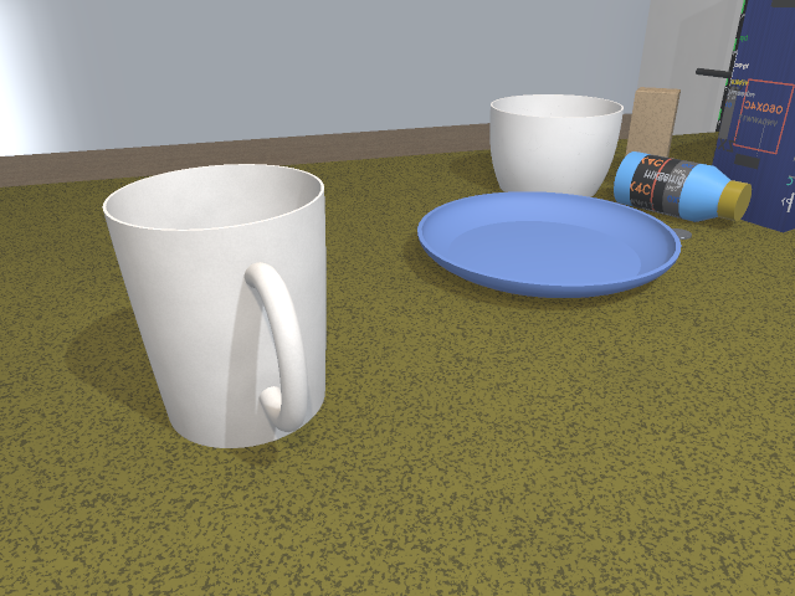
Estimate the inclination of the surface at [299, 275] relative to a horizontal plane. 87 degrees
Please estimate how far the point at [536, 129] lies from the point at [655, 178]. 4 inches
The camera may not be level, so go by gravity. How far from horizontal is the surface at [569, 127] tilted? 89 degrees
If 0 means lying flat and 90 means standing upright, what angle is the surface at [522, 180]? 74 degrees
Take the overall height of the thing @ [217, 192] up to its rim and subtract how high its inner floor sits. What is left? 4 inches
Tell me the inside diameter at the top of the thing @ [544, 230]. 7 inches
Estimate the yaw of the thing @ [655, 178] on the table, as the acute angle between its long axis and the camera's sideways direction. 47 degrees
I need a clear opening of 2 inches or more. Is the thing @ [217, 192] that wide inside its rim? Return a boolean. True
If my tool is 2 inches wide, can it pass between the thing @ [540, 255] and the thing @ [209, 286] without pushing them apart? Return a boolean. True
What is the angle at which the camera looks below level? 27 degrees
